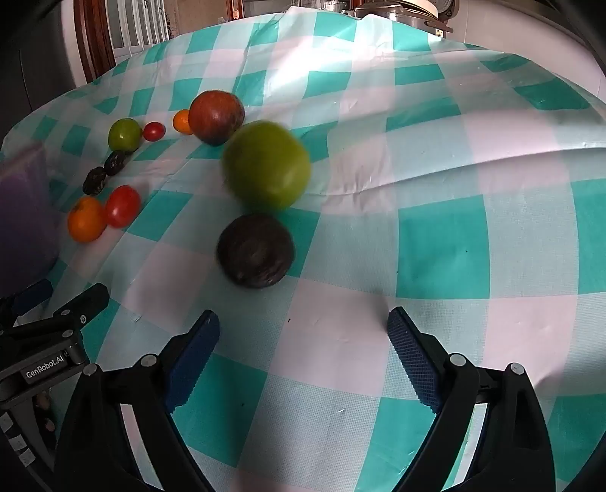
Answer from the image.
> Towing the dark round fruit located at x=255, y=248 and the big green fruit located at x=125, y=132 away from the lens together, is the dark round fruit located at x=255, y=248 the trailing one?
yes
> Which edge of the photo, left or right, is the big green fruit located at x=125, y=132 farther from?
right
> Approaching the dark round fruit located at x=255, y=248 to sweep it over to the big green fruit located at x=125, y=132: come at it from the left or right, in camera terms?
right
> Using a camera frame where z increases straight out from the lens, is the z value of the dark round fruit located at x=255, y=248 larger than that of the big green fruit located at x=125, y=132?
no
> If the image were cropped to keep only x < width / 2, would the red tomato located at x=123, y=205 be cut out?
no
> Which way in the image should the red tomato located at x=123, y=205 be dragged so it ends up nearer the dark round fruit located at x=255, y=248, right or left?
right
